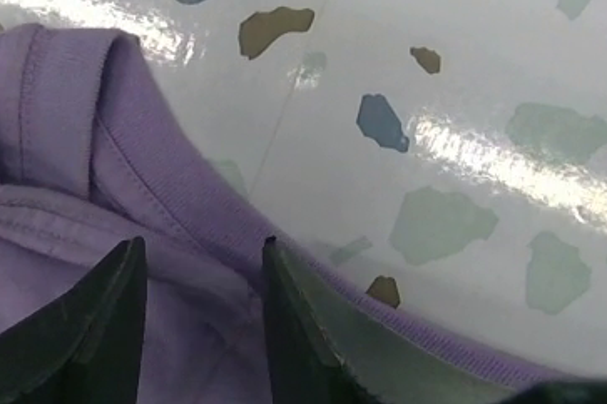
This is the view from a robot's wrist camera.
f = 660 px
1. To get my fingers lined up with the purple fabric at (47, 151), which way and how far do I move sideways? Report lengths in millimetres.
My estimate is 38 mm left.
2. Tell me the along-axis distance from the gripper's tips to the purple fabric. Report lengths in millimetres.
The purple fabric is 28 mm ahead.
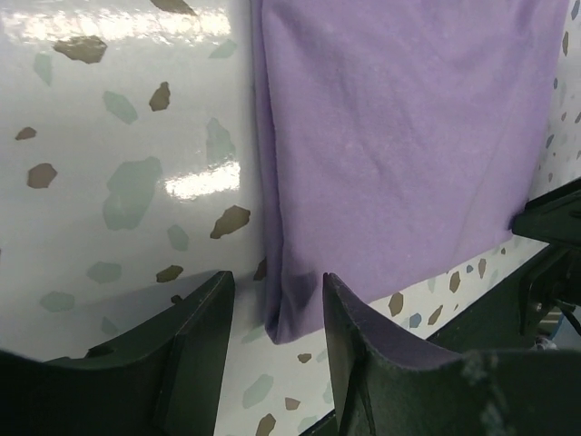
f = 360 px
3. To get my fingers lined up with the purple fabric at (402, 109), which way and how far do I move sideways? Report lengths in millimetres.
My estimate is 58 mm right.
4. Tell me the along-axis distance from the gripper's tips to the purple fabric. Report lengths in millimetres.
The purple fabric is 67 mm ahead.
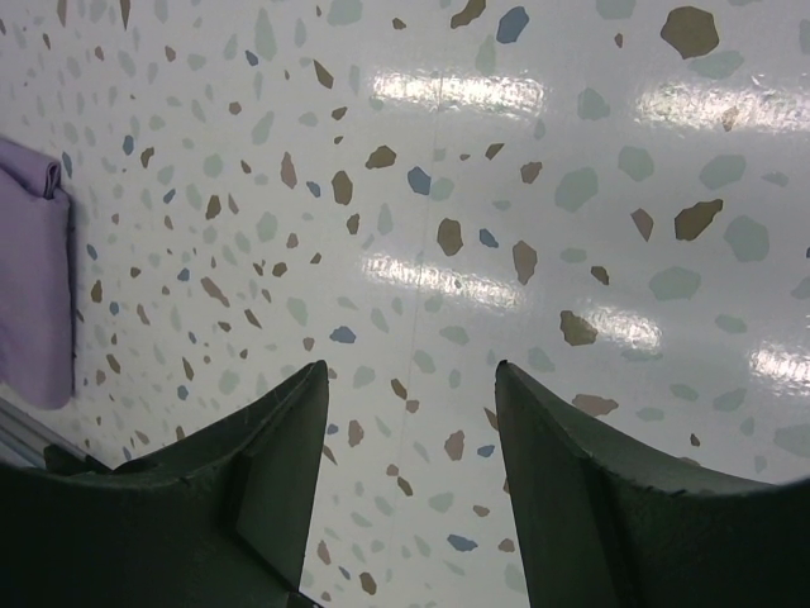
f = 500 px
5. To get my fingers lined up with the purple fabric at (34, 279), which way and how far do I move sideways? Report lengths in millimetres.
My estimate is 331 mm left.
6. Tell me the along-axis distance from the gripper's tips to the purple fabric at (34, 279). Report lengths in millimetres.
The purple fabric at (34, 279) is 214 mm ahead.
